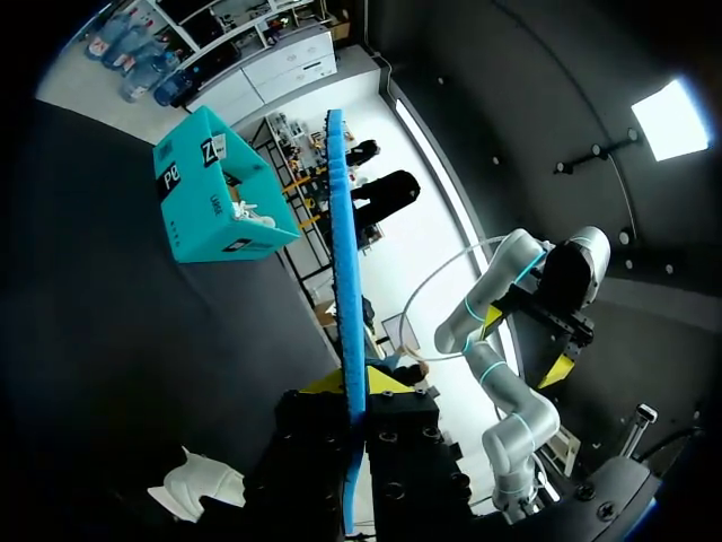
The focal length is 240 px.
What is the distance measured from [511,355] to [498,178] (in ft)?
8.681

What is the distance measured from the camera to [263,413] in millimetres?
382

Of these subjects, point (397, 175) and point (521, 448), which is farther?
point (397, 175)

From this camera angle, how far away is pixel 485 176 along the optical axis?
2.814 metres

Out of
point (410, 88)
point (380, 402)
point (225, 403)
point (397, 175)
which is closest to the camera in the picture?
point (380, 402)

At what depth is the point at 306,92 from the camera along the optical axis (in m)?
2.499

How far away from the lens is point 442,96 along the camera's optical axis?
2.695 m

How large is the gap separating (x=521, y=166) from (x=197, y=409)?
3.367 m

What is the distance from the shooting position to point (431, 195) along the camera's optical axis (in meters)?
3.263

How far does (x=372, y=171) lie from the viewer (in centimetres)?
323.7

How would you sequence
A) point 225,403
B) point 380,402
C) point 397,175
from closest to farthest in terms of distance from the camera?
point 380,402 → point 225,403 → point 397,175

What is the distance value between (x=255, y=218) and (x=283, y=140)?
3042 mm

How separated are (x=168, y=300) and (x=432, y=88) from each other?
4.059m

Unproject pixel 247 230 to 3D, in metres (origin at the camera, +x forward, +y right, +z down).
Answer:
(0.410, -0.210, -0.087)

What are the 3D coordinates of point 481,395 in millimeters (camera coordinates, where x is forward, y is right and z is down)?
(3462, 2176, 2118)

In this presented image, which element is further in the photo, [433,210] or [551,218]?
[433,210]

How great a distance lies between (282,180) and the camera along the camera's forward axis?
3.225 meters

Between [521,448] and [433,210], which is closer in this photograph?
[521,448]

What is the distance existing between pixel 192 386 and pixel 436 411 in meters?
0.351

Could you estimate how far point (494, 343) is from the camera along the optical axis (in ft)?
11.281

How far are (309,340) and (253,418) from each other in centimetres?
48.7

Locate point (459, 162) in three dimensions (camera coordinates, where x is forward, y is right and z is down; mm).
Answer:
(2831, 1401, -1596)

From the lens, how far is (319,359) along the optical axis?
0.837 metres
